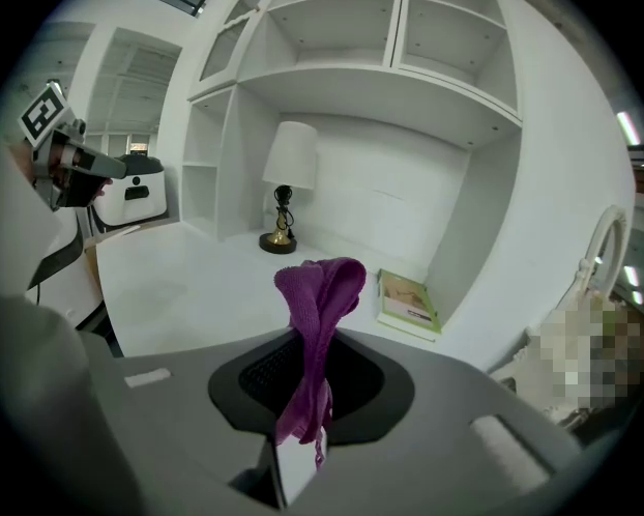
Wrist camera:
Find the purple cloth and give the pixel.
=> (317, 317)
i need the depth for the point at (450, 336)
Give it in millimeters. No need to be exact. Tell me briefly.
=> About 332 millimetres from the camera.
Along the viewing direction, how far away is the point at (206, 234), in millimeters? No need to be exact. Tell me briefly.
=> About 487 millimetres.
